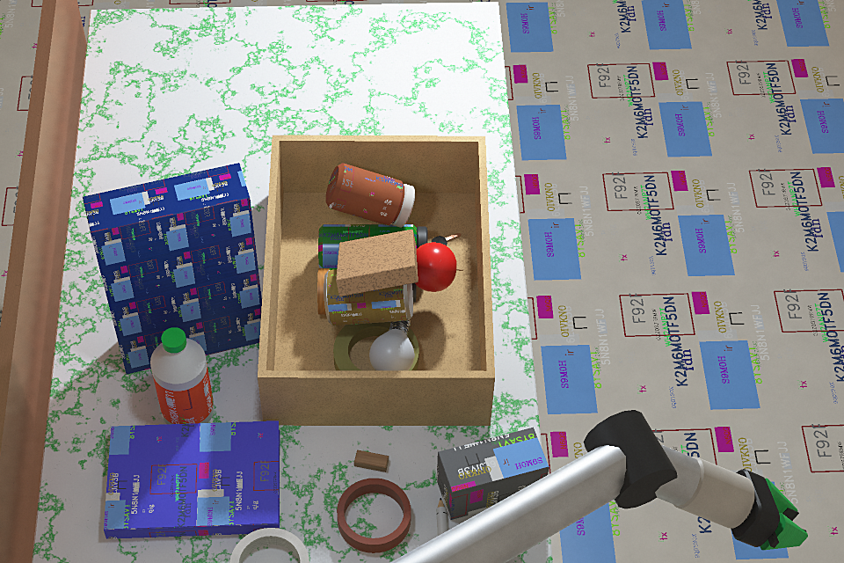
The depth of the spot at pixel (476,477) is 2.00 m.
Seen from the camera, the spot at pixel (166,489) lies at a depth of 2.04 m.
Along the camera's viewing axis, the box seen at (178,262) is 2.00 m out.
From the camera's viewpoint, the closer of the spot at pixel (328,276) and the spot at pixel (4,113) is the spot at pixel (328,276).
In the real scene, the box seen at (178,262) and the spot at pixel (163,435) are separated by 0.24 m, point to point.
Comparing the spot at pixel (391,288) with the spot at pixel (791,354), the nearer to the camera is the spot at pixel (391,288).
The straight-line distance between the jar seen at (369,195) and the spot at pixel (791,354) is 1.34 m.
